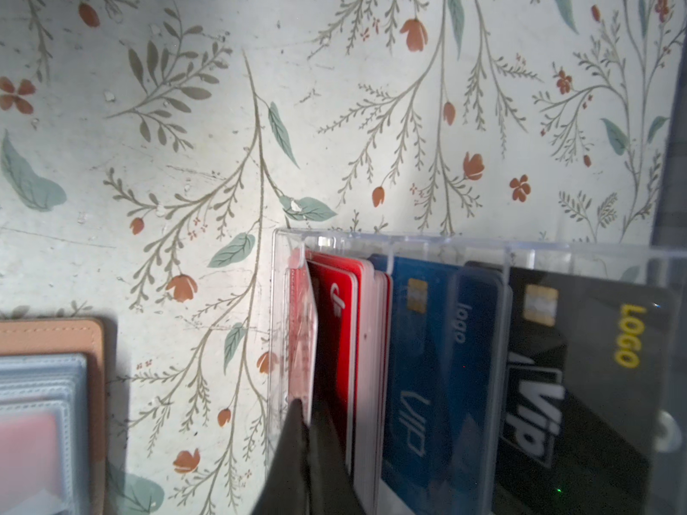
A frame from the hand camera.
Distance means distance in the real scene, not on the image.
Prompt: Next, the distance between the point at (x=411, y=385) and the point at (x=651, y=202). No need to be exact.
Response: I'd say 0.27 m.

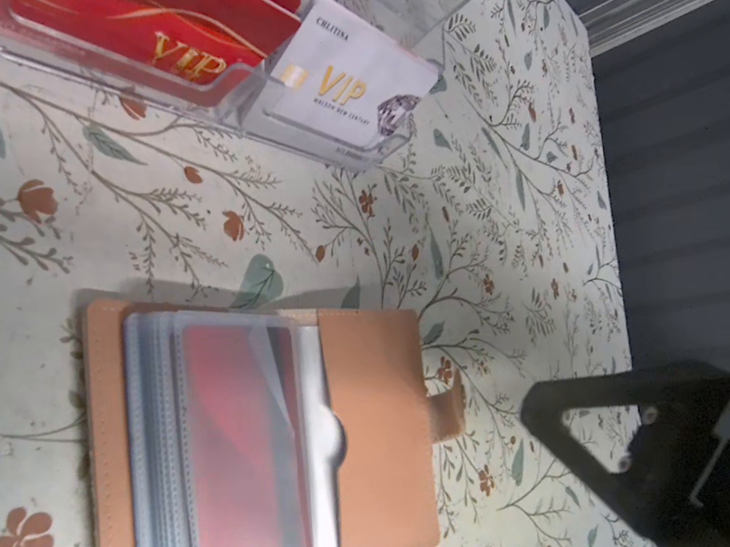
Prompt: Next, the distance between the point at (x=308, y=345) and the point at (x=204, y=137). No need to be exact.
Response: I'd say 0.09 m.

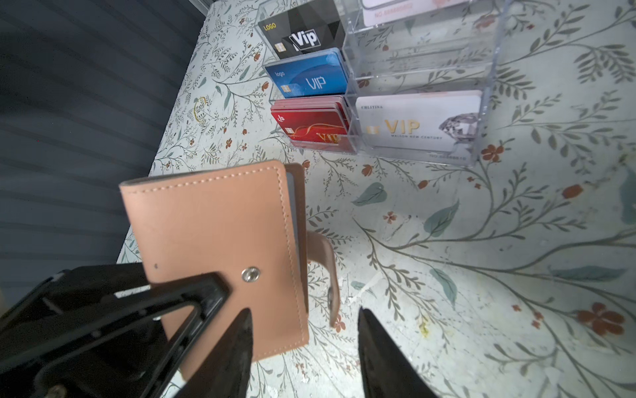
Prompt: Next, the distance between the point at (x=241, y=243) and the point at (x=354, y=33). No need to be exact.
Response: I'd say 0.18 m.

